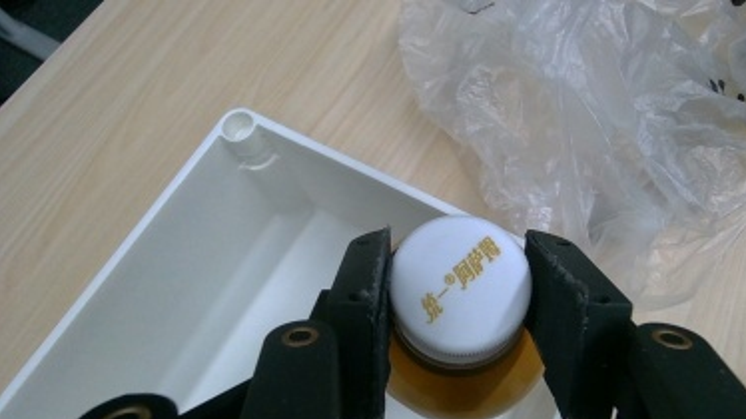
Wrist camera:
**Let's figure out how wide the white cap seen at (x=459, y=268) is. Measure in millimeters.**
29 mm

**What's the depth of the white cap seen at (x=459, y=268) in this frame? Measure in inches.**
3.6 in

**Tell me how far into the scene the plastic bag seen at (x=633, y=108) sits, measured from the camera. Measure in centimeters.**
21.2 cm

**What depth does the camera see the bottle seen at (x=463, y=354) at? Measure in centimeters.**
8.6 cm

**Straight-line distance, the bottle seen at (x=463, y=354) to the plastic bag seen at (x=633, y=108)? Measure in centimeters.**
18.1 cm

